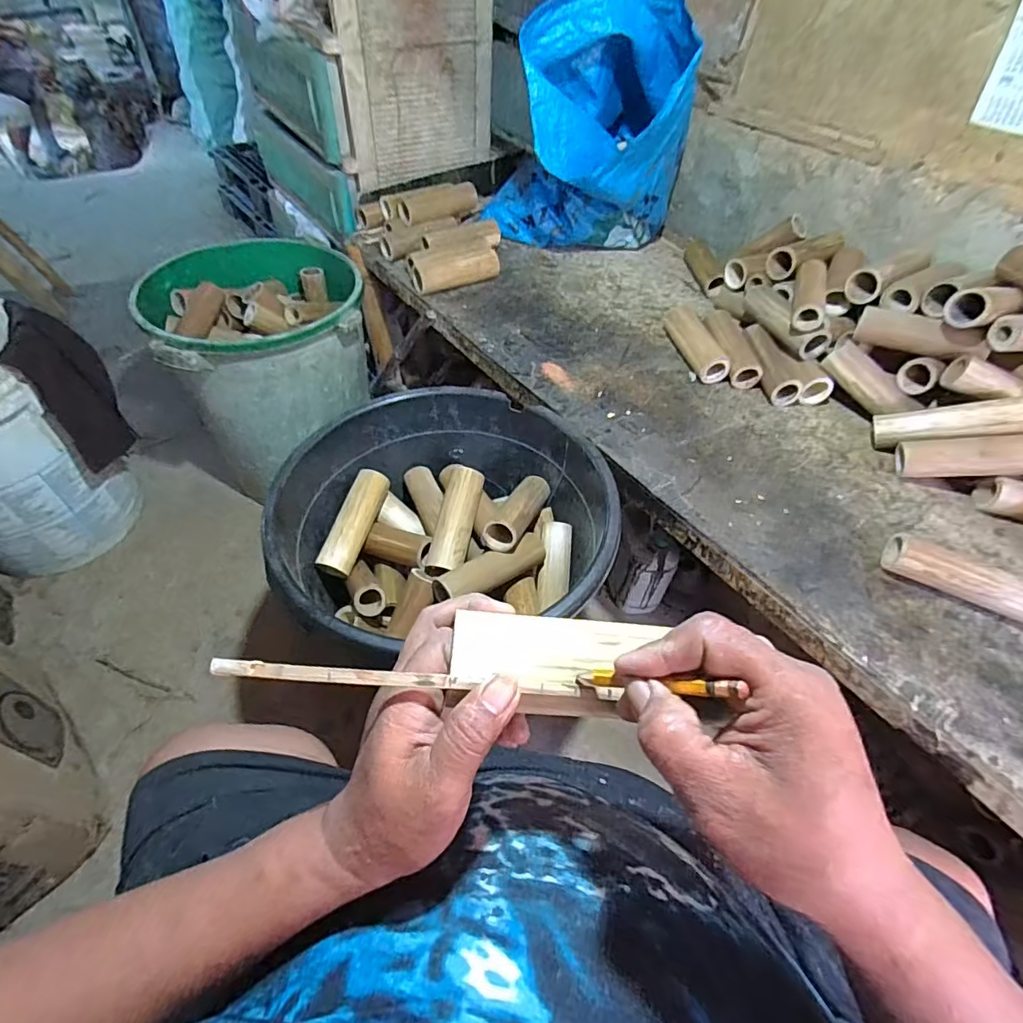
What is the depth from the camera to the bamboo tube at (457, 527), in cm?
84.6
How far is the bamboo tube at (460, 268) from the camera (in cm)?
109.9
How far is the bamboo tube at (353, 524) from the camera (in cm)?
86.6
